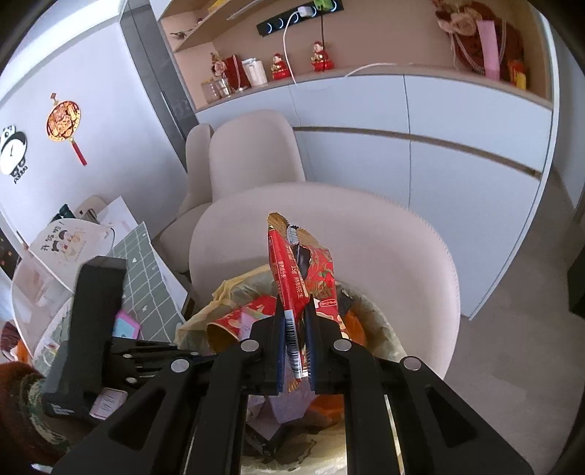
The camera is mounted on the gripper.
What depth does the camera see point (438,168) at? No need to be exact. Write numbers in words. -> Fifty-three centimetres
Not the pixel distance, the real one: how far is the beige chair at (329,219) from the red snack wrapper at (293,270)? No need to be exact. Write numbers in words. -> Thirteen centimetres
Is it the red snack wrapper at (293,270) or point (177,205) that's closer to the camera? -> The red snack wrapper at (293,270)
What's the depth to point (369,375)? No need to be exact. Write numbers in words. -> Six centimetres
